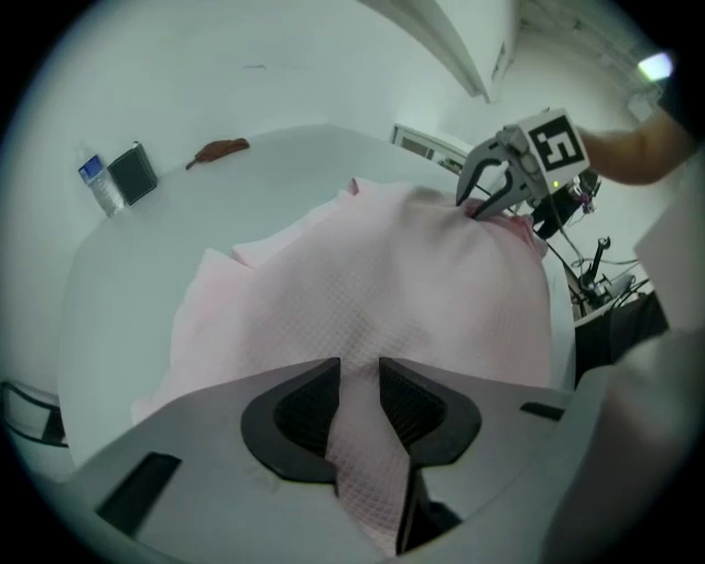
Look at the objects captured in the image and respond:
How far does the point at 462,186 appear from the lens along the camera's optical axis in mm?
207

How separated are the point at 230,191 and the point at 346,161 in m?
0.238

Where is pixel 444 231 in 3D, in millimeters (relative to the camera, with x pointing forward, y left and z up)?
(193, -113, 62)

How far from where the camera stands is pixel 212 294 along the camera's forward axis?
0.120 m

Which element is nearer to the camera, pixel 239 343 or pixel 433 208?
pixel 239 343

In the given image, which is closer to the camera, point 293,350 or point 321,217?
point 293,350

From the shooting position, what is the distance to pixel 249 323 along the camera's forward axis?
114mm

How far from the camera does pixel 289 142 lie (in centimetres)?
35.7

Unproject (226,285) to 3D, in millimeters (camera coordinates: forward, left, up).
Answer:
(127, 116, -5)

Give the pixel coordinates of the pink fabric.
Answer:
(359, 386)

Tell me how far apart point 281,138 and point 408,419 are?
2.063 ft

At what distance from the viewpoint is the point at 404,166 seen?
0.354 m

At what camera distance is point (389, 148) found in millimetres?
428

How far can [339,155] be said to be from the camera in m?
0.331

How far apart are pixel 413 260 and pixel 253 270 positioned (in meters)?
0.156

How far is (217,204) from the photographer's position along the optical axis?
194 mm

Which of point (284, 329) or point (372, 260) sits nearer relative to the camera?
point (284, 329)

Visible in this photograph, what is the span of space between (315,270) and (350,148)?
16.34 inches
